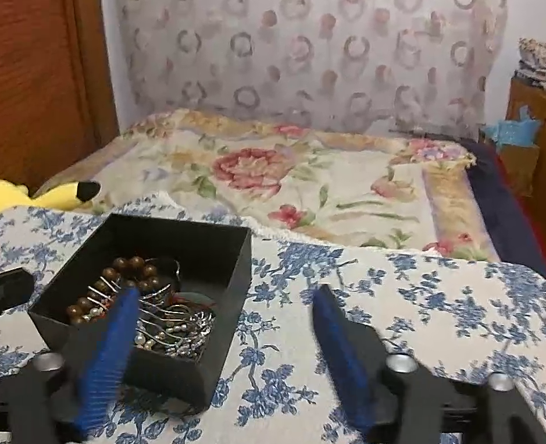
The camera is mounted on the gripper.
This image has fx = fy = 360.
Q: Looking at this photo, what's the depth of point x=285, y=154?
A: Approximately 121.4 cm.
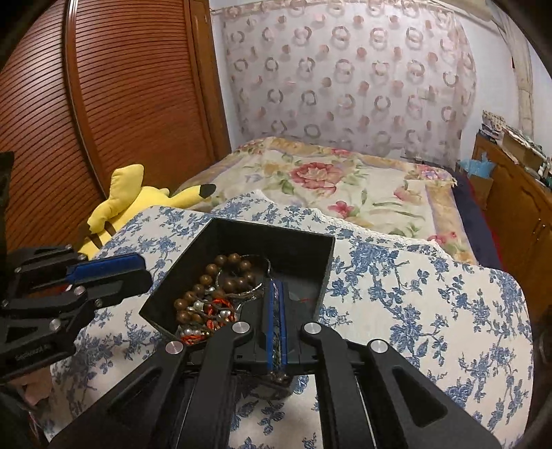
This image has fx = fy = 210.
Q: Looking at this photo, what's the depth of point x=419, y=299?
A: Approximately 17.6 cm.
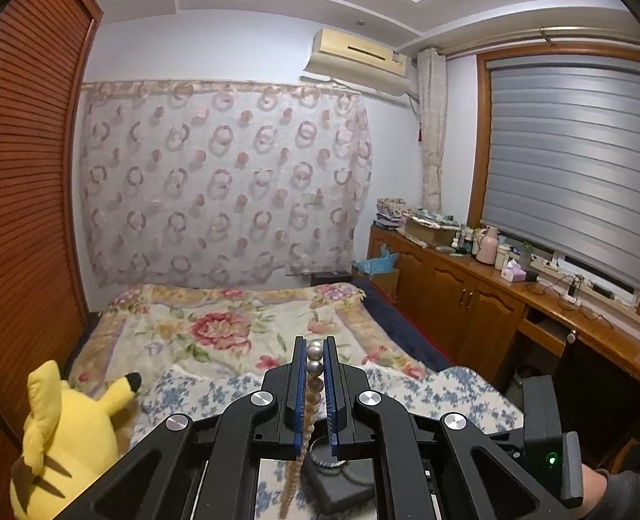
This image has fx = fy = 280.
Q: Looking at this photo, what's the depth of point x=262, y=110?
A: Approximately 179.6 cm.
